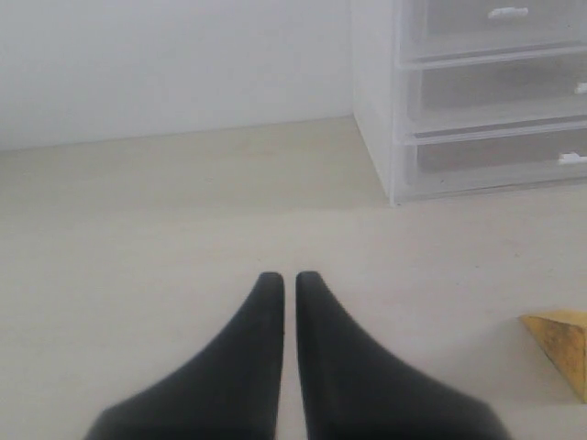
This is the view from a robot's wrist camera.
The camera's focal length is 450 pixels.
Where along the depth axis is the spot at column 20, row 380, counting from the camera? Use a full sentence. In camera coordinates, the spot at column 20, row 380 has a depth of 32.6 centimetres.
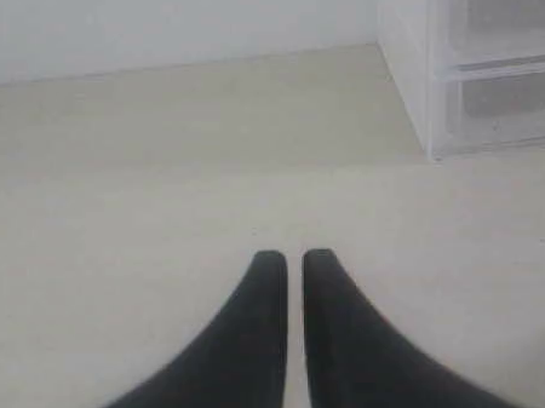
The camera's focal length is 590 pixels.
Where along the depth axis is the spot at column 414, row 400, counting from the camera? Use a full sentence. In camera coordinates, the spot at column 414, row 400 has a depth of 6.5 centimetres.
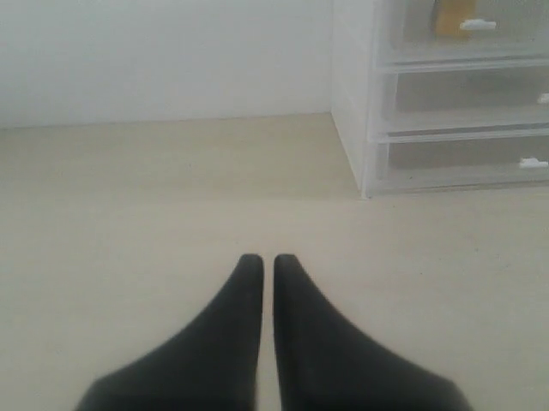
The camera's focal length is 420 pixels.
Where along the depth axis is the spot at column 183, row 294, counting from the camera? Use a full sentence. In camera coordinates, the spot at column 183, row 294 has a depth of 36.7 centimetres.
